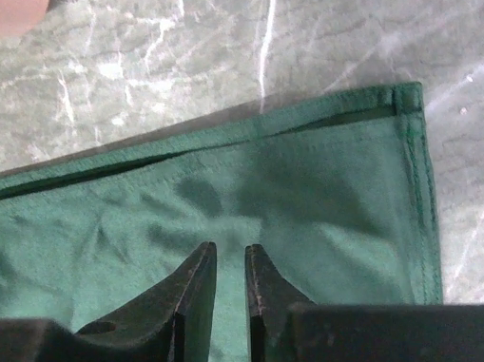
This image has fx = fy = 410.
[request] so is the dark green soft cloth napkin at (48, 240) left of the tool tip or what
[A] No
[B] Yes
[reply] [B]
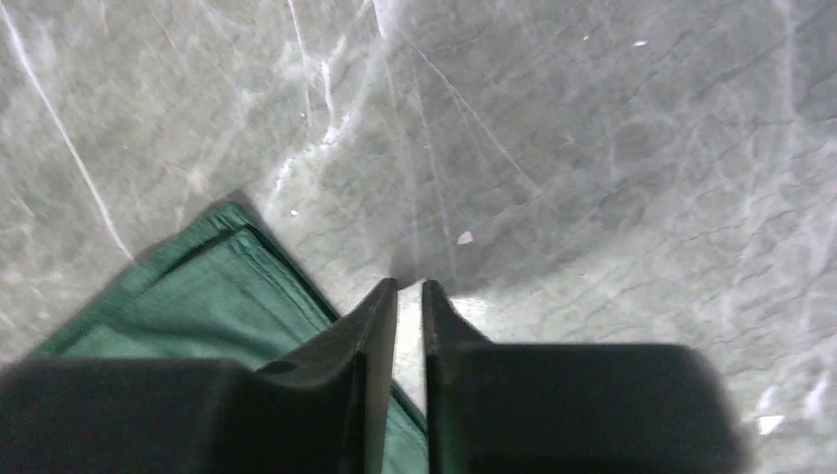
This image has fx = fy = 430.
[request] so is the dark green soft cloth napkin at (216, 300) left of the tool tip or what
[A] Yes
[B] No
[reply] [A]
